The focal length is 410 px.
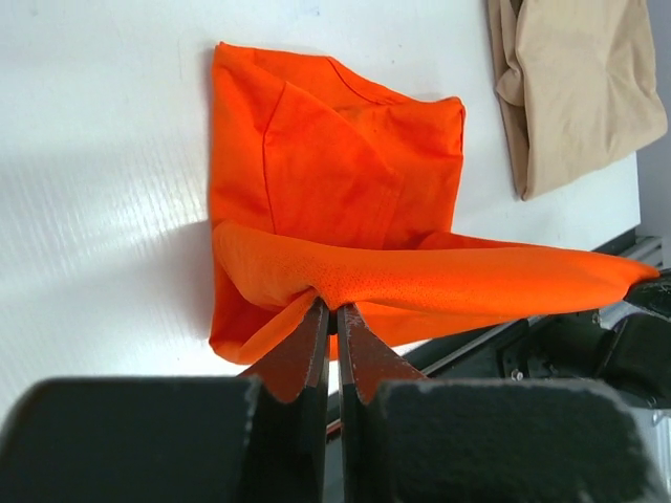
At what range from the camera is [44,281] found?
24.2cm

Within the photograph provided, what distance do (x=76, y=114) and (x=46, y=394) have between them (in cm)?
26.5

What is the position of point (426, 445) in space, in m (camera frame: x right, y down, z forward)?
(0.007, 0.014, 0.030)

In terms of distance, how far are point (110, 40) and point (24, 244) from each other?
0.435 feet

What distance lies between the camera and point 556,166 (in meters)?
0.45

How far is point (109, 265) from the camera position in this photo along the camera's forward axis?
0.847 feet

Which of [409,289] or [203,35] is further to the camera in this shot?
[203,35]

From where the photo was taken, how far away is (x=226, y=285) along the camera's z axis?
28.5cm

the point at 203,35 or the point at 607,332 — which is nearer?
the point at 203,35

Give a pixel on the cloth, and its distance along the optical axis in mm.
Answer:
(346,198), 337 mm

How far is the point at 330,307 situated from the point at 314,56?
24.5cm

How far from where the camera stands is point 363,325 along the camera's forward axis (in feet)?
0.36

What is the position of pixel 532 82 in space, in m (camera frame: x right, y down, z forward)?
(0.198, -0.179, 0.401)

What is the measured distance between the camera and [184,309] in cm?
28.4

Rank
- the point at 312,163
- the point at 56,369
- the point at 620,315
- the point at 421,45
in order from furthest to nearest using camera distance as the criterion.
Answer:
the point at 620,315
the point at 421,45
the point at 312,163
the point at 56,369

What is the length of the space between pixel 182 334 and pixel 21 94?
171mm

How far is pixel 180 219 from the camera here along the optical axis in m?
0.28

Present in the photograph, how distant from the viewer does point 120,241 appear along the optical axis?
0.26 meters
